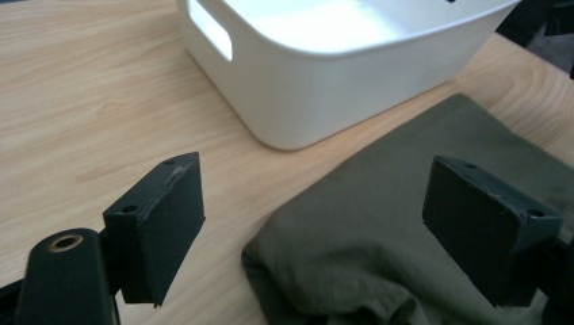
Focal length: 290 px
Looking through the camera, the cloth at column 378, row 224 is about 7.4 in away.
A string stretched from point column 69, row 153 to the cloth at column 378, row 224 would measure 8.5 in.
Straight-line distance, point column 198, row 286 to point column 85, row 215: 3.3 in.
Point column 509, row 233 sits 2.7 in from the camera.
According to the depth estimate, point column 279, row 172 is 8.6 in from the camera.
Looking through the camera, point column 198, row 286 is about 6.5 in away.
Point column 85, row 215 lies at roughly 7.1 in from the camera.
